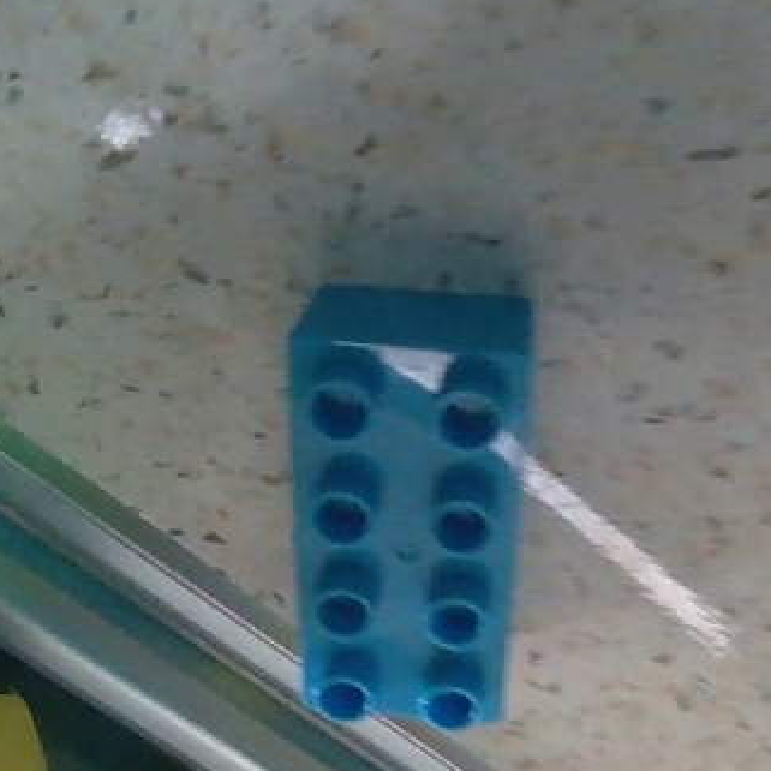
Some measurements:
**If the arm slides the brushed metal rail at pixel (x=80, y=558) to the left in the image, does that move it away from or toward the blue brick at pixel (x=416, y=505)?**
away from

**To blur out the brushed metal rail at pixel (x=80, y=558) for privacy, which half of the image can stay sharp, left or right?**
right

